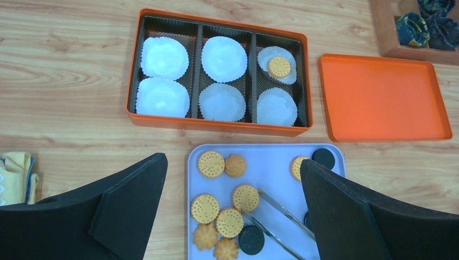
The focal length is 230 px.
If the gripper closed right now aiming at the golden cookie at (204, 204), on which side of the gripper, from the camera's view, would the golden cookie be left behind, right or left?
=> left
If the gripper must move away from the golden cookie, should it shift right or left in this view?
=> right
